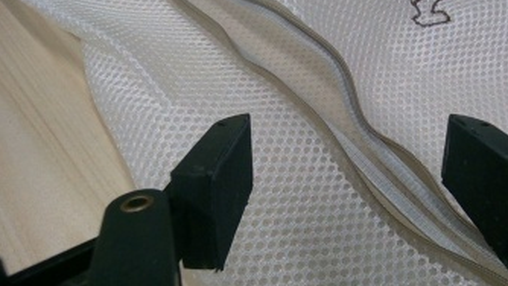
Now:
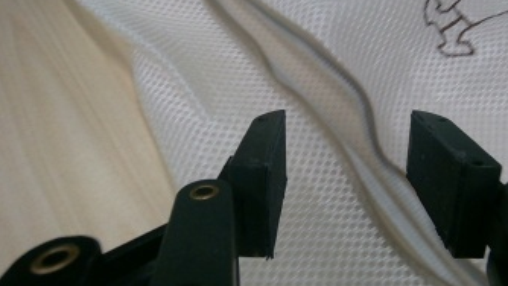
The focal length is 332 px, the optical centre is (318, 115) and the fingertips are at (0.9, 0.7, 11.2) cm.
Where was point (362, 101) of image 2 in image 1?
[340, 72]
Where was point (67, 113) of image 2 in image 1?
[6, 118]
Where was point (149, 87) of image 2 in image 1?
[103, 79]
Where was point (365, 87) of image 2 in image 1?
[341, 58]
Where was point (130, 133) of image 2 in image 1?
[82, 132]
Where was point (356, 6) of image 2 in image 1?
out of view
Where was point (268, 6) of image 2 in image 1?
out of view
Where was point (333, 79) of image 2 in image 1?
[304, 51]
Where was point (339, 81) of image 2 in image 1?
[312, 49]
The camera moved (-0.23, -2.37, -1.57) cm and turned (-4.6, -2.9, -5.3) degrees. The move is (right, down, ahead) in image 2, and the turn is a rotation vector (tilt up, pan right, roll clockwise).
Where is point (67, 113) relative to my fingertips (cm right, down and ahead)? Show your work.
Same point in image 1: (6, 118)
Lens distortion: small
Without the rotation = (6, 118) rotated by (4.6, 2.9, 5.3) degrees = (37, 65)
Parallax in y = 65 - 113 = -48 px
Pixels from centre = 65 - 115 = -50 px
Depth = (focal length × move down - pixels from centre × move ahead) / parallax = (332 × (-2.37) - (-50) × (-1.57)) / (-48) = (-786.84 - 78.5) / (-48) = -865.34 / (-48) = 18.0 cm
Right of the camera ≈ -13.8 cm
Down from the camera ≈ -0.1 cm
From the fingertips = (right, down, depth) - fingertips = (-13.8, -0.1, 18.0) - (0.9, 0.7, 11.2) = (-14.7, -0.8, 6.8) cm
If I closed now, would that point be between the fingertips? no
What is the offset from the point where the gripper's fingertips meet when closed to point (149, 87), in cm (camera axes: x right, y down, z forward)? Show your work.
Same point in image 1: (103, 79)
Lens distortion: small
Without the rotation = (103, 79) rotated by (4.6, 2.9, 5.3) degrees = (129, 35)
Parallax in y = 35 - 87 = -52 px
Pixels from centre = 35 - 115 = -80 px
Depth = (focal length × move down - pixels from centre × move ahead) / parallax = (332 × (-2.37) - (-80) × (-1.57)) / (-52) = (-786.84 - 125.6) / (-52) = -912.44 / (-52) = 17.5 cm
Right of the camera = (x - centre x) × depth / focal length = (149 - 318) × 17.5 / 332 = -8.9 cm
Down from the camera = (y - centre y) × depth / focal length = (87 - 115) × 17.5 / 332 = -1.5 cm
From the fingertips = (right, down, depth) - fingertips = (-8.9, -1.5, 17.5) - (0.9, 0.7, 11.2) = (-9.8, -2.2, 6.3) cm
If I closed now, would that point be between the fingertips? no
